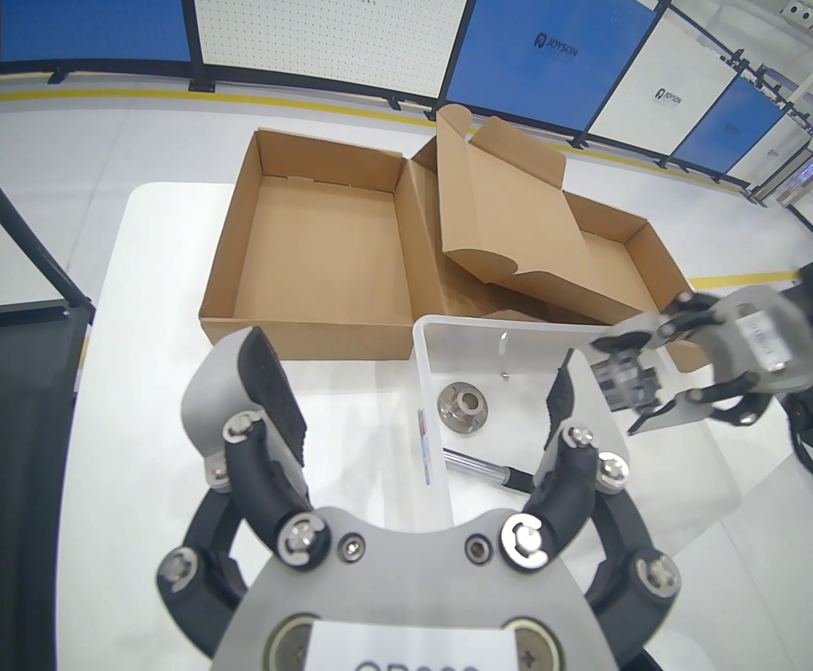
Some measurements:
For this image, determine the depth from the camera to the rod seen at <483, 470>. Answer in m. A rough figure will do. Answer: 0.30 m
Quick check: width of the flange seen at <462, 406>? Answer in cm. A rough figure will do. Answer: 6 cm
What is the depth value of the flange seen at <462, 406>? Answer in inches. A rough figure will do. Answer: 13 in
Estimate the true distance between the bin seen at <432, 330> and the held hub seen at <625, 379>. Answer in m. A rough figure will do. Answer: 0.16 m
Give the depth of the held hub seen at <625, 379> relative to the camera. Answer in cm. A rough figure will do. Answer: 23 cm
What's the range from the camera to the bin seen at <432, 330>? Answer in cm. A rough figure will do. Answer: 28 cm
